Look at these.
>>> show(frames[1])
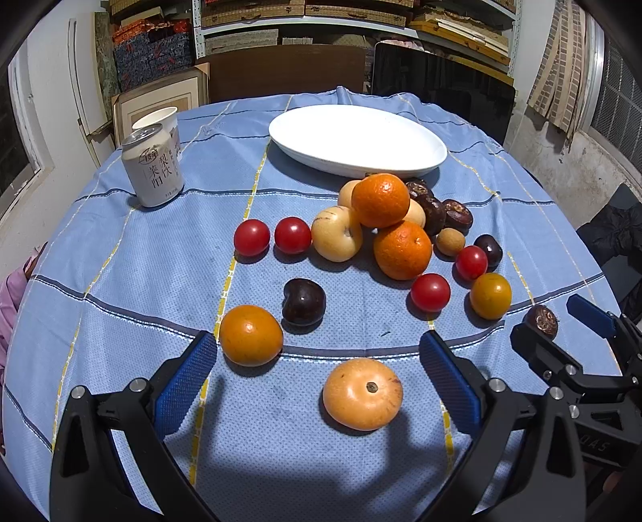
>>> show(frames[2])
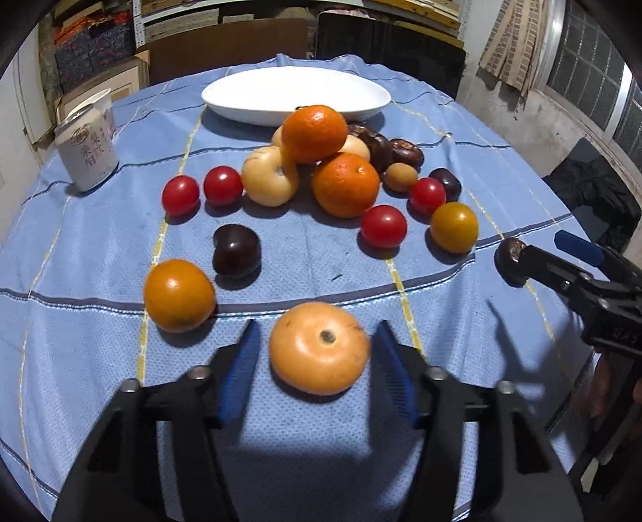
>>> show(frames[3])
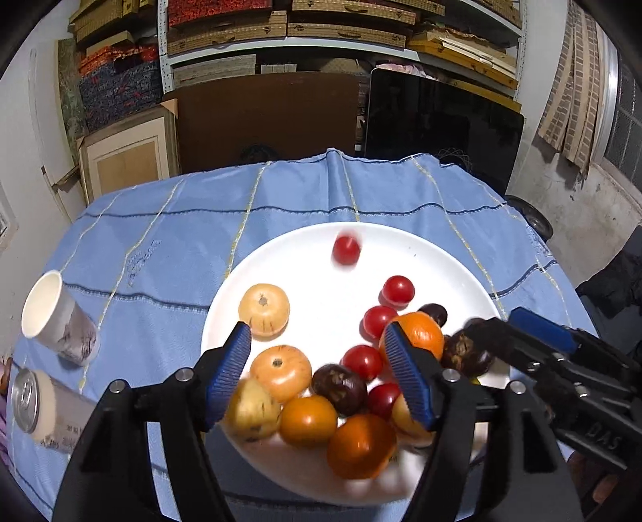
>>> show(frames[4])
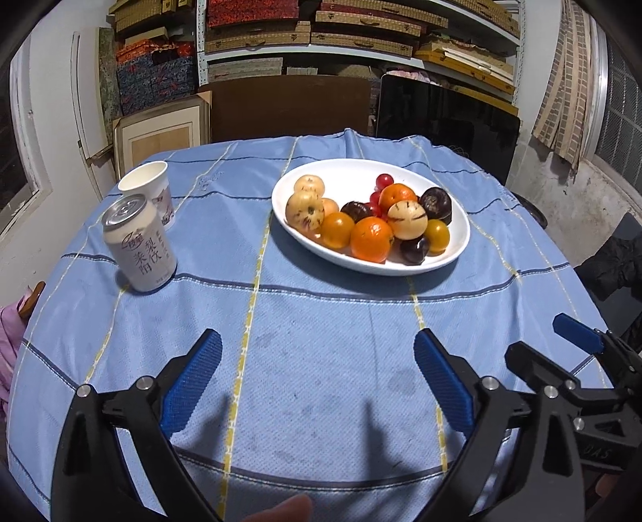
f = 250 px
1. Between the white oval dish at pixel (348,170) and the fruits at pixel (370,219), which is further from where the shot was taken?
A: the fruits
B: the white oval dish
B
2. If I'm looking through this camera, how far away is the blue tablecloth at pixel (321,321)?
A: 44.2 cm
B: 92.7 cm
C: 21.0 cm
C
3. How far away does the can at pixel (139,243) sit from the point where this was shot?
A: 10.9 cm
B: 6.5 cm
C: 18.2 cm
C
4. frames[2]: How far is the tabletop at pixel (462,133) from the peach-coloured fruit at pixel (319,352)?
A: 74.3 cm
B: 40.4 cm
B
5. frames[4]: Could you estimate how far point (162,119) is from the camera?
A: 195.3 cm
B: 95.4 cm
B
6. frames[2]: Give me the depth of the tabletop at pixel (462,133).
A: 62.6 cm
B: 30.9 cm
B
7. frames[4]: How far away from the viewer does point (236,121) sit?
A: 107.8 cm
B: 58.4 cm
A
